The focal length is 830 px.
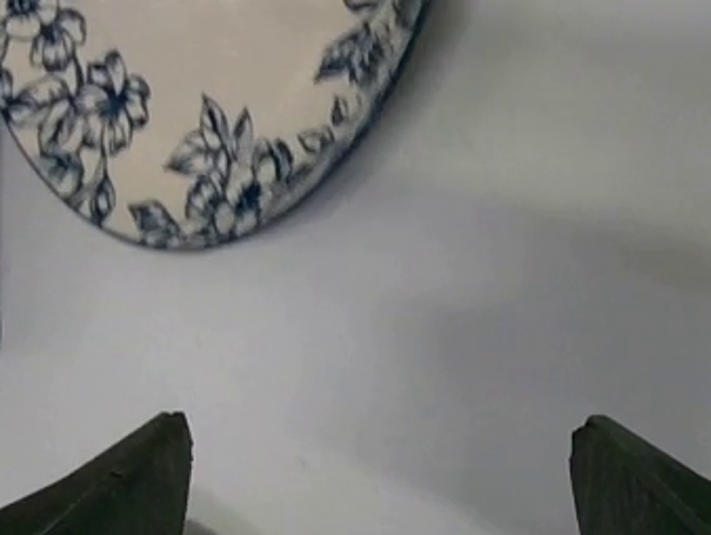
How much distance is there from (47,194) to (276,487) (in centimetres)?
15.7

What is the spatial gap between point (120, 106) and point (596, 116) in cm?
17.2

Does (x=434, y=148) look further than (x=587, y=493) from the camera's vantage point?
Yes

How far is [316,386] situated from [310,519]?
0.156 feet

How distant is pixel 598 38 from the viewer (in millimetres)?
206

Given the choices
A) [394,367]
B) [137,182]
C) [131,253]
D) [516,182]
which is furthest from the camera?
[131,253]

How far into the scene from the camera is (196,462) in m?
0.312

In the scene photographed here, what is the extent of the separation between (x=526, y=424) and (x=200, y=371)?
130 mm

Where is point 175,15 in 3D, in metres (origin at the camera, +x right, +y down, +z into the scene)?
(-0.059, -0.083, 0.282)

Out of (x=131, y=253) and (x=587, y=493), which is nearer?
(x=587, y=493)

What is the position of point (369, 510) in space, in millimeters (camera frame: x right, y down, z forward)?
(5, 79, 265)

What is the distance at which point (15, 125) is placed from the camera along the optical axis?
1.032 feet

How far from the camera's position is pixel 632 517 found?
110 millimetres

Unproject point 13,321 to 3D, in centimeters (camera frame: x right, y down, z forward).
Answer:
(-15.2, 2.4, 37.5)

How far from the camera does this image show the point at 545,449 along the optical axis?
0.740 ft

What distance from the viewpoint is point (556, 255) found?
218 mm

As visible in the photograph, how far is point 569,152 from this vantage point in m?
0.214

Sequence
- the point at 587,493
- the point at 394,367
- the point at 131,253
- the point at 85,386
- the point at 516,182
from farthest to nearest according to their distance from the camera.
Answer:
the point at 85,386 → the point at 131,253 → the point at 394,367 → the point at 516,182 → the point at 587,493

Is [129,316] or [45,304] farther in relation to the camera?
[45,304]

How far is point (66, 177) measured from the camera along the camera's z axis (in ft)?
0.999

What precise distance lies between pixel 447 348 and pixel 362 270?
3.7cm

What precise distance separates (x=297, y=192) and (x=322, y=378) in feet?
0.219

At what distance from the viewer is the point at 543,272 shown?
221mm
